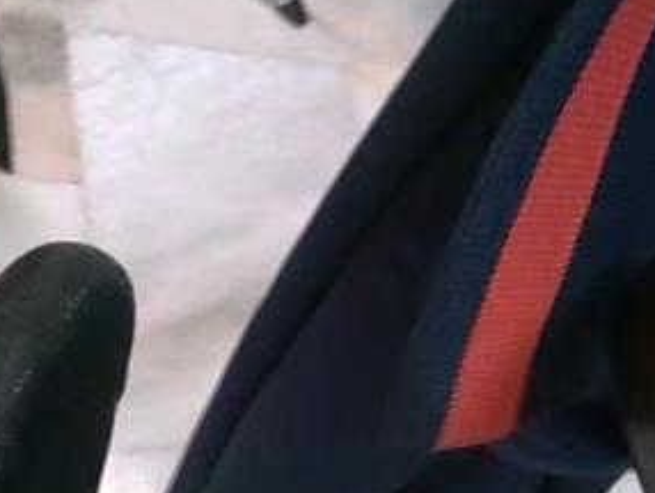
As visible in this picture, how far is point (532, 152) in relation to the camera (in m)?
0.085

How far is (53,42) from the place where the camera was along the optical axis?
102.5cm

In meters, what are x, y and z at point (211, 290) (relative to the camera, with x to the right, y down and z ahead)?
(-0.111, 0.043, 0.892)

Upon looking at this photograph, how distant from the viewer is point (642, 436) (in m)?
0.087

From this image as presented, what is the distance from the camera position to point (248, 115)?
101.6 cm

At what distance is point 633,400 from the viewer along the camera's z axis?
0.088 metres

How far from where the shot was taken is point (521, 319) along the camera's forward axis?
0.294 ft

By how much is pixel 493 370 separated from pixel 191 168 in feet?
2.929

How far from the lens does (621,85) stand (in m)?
0.089

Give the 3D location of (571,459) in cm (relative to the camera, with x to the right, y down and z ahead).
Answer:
(2.8, 2.4, 10.5)

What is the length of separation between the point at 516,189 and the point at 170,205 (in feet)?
2.848

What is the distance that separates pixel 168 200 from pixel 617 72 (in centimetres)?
87.0

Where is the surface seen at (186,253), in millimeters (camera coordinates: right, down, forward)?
(-137, 7, 907)

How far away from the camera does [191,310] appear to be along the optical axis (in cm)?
87.6

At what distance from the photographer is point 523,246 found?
0.286 ft
